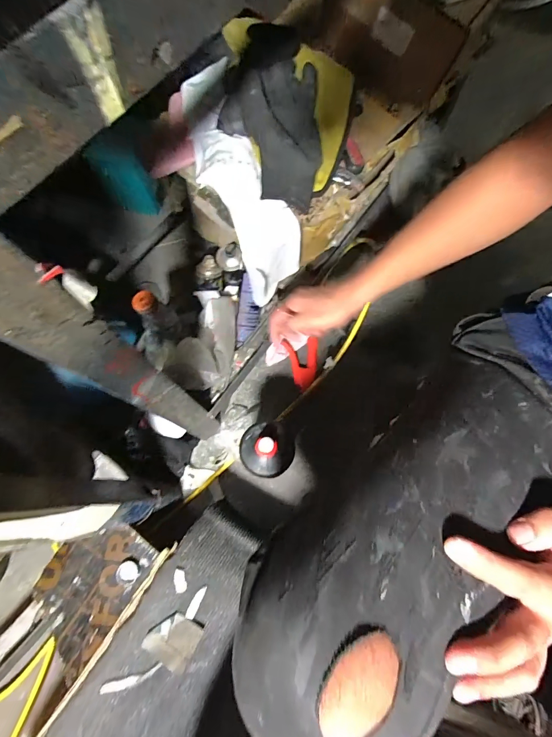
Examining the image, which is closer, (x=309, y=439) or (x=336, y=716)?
(x=336, y=716)

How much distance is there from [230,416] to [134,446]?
20.0 cm

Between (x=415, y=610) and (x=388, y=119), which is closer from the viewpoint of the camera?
(x=415, y=610)

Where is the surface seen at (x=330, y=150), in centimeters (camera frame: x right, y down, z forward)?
(7.6, -30.1, 47.1)

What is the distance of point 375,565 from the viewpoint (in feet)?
0.68

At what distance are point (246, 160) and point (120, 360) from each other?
328mm

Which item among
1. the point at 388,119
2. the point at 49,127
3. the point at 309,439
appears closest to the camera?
the point at 49,127

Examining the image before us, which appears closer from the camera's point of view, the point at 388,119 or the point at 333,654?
the point at 333,654

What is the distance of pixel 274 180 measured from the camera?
17.27 inches

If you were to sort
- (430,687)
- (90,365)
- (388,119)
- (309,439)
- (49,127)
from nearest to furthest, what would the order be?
1. (49,127)
2. (430,687)
3. (90,365)
4. (388,119)
5. (309,439)

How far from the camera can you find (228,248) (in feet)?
2.19

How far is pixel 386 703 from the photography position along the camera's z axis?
171mm

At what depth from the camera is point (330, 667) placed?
0.578ft

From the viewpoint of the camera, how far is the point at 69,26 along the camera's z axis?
0.14 m

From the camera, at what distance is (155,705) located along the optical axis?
44.1 cm

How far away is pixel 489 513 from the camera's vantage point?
23.4cm

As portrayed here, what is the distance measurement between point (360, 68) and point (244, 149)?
0.33m

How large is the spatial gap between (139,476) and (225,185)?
48.9cm

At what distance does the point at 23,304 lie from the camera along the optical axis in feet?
0.66

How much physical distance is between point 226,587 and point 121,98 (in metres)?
0.55

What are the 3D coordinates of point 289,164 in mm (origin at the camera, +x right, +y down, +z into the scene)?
(18, -257, 430)

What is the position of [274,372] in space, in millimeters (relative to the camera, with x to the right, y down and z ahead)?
(-5, 10, 785)

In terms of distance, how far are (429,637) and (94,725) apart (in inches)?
19.81
